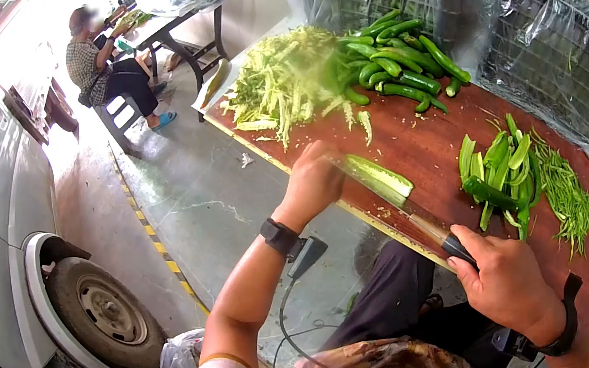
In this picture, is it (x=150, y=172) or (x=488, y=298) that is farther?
(x=150, y=172)

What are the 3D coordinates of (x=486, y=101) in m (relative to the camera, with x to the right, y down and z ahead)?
(0.402, -0.176, 0.420)

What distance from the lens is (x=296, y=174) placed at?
37.8 cm

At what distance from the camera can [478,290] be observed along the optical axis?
0.181 metres

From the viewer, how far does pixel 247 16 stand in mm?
1415

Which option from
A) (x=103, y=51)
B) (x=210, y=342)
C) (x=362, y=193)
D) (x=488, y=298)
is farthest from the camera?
(x=103, y=51)

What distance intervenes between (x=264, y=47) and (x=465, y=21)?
451mm

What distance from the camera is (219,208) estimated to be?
129.8cm

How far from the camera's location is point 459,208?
34.4cm

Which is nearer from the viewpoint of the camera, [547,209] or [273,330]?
[547,209]

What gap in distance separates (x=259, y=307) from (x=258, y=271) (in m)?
0.055

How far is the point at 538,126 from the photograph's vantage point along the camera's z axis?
360 millimetres

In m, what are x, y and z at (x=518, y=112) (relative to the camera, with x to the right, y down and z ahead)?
(0.472, -0.152, 0.386)

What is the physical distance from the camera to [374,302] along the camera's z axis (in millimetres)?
416

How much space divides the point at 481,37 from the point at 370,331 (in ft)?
2.094

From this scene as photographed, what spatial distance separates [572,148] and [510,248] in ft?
1.537

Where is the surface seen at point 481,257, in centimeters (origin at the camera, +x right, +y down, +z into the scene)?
(16.3, 6.9, 18.0)

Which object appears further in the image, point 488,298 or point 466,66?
point 466,66

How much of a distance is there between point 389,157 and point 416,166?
49 mm

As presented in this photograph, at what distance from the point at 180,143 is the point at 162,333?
1135 mm

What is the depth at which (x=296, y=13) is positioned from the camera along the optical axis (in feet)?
1.965

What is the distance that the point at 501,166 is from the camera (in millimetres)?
333

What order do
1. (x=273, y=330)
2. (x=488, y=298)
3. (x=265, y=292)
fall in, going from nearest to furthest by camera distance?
1. (x=488, y=298)
2. (x=265, y=292)
3. (x=273, y=330)
